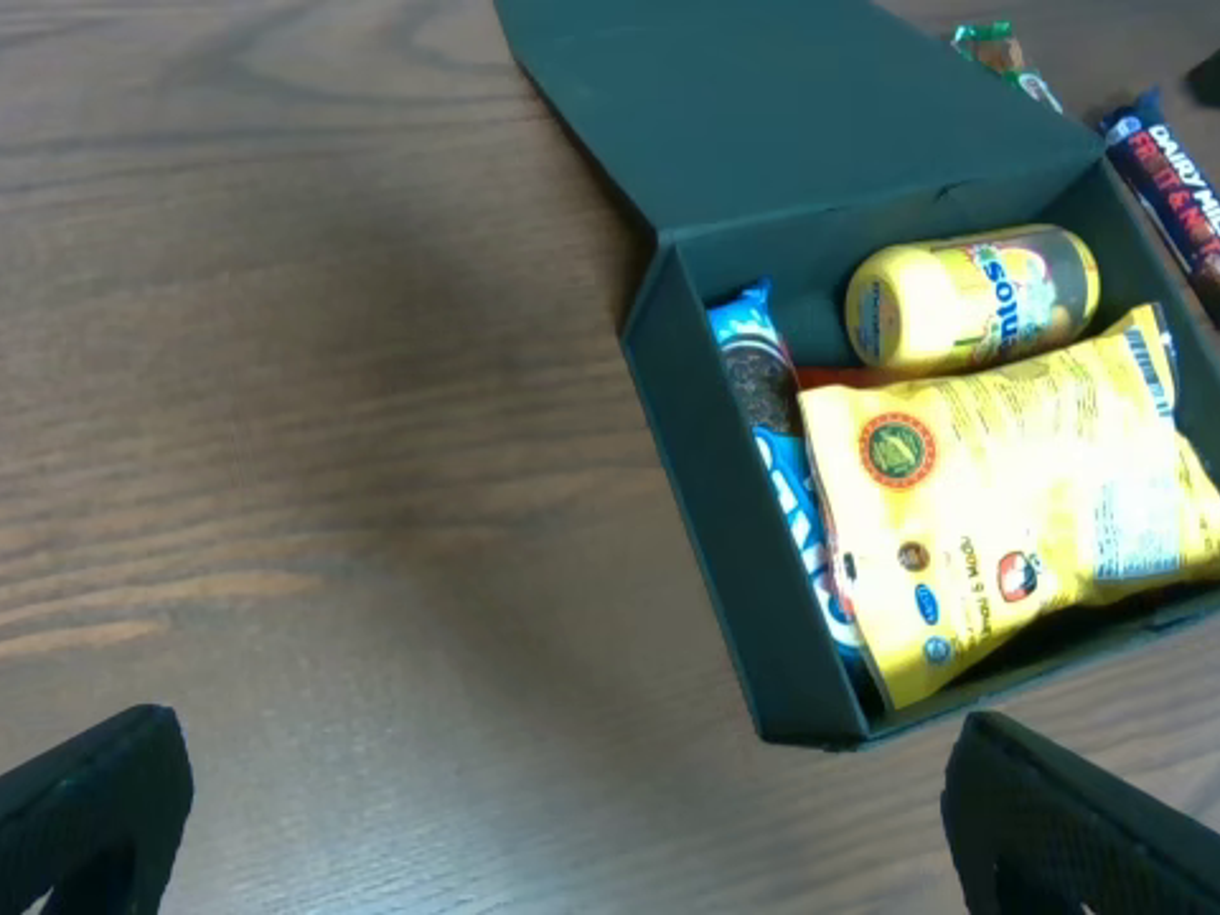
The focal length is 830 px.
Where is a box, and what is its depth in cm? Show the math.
Position in the image: (799, 138)
Edge pixels: (639, 388), (1131, 210)
Apparent span = sqrt((1131 - 639)^2 + (388 - 210)^2) = 523 px
Real span: about 21.1 cm
Distance = focal length * real span / apparent span = 830 * 21.1 / 523 = 33.5 cm
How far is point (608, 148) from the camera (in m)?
0.337
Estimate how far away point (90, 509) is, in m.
0.318
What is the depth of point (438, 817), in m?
0.303
